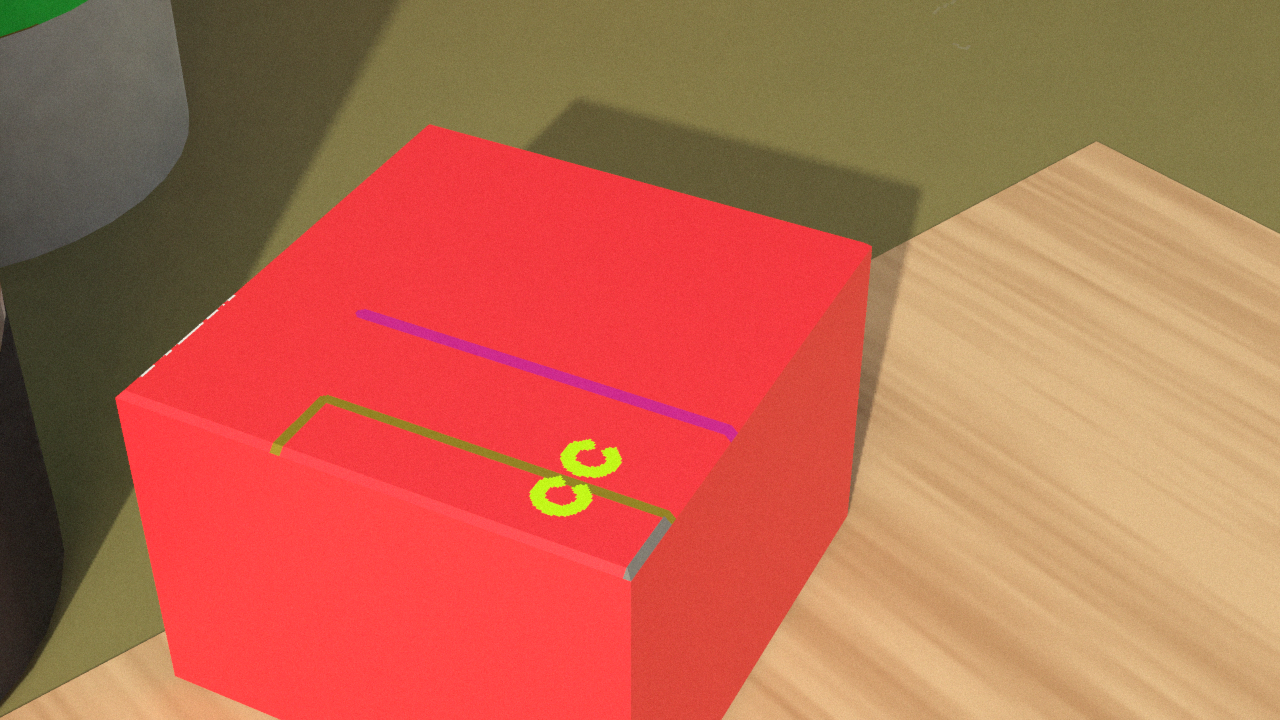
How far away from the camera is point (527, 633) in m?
0.20

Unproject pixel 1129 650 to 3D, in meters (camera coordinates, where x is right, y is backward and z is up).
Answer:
(0.063, -0.246, -0.037)

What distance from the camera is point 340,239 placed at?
237mm

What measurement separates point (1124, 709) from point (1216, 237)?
0.11m

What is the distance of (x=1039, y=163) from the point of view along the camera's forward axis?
0.34 meters

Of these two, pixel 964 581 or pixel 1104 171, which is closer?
pixel 964 581

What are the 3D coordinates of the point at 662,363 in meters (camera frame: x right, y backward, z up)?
(0.003, -0.217, 0.000)

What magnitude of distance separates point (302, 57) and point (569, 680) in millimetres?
201

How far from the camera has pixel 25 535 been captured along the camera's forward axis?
0.24m

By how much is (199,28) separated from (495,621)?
0.701ft

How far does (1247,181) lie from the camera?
33.7 centimetres

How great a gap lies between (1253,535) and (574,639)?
11.1cm

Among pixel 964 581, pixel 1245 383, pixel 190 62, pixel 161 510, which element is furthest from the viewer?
pixel 190 62

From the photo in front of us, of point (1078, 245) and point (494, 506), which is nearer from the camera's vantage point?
point (494, 506)

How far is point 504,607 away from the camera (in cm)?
20.2

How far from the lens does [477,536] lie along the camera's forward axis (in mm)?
198

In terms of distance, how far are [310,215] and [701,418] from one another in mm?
139

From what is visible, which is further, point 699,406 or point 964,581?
point 964,581

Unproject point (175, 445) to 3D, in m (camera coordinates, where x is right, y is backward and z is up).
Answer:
(-0.052, -0.213, -0.010)

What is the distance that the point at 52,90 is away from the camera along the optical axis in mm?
306

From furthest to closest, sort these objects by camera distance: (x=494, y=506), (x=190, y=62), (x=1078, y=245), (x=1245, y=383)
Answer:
1. (x=190, y=62)
2. (x=1078, y=245)
3. (x=1245, y=383)
4. (x=494, y=506)

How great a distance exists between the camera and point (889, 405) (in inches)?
11.22
